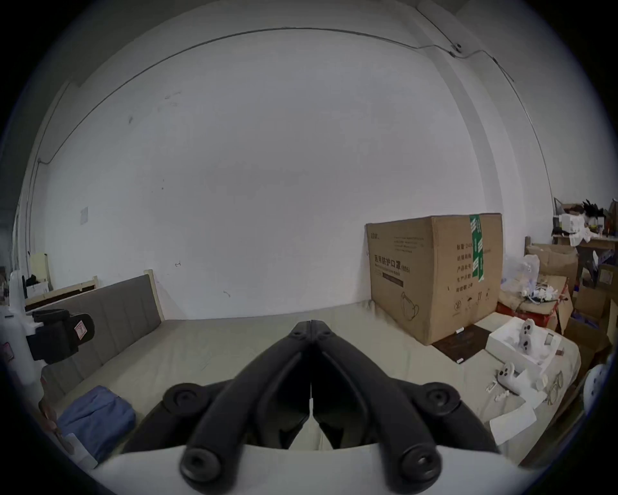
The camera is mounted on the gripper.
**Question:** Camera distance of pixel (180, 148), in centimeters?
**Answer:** It's about 96.0 cm away.

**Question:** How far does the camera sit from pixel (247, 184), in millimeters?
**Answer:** Estimated at 1033 mm.

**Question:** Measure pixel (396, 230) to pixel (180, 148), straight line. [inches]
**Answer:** roughly 57.7 in

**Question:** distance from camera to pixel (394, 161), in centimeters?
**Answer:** 110.1 cm from the camera.

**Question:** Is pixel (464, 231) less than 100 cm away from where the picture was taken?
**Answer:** Yes

